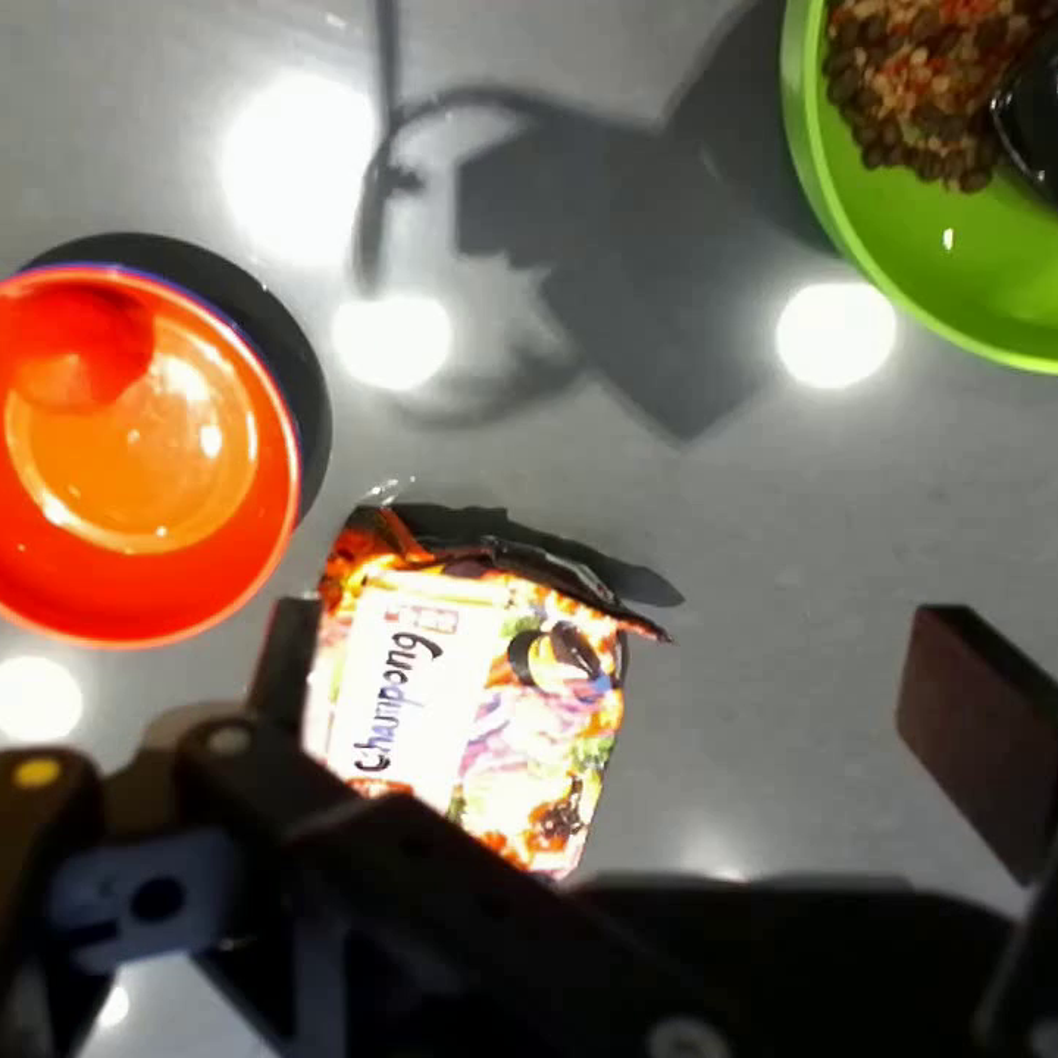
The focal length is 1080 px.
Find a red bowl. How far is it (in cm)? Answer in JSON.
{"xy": [110, 589], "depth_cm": 42.4}
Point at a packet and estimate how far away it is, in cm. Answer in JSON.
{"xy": [463, 700], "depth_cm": 41.4}
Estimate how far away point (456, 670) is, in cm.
40.8
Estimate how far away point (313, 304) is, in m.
0.399
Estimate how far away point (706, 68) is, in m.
0.363
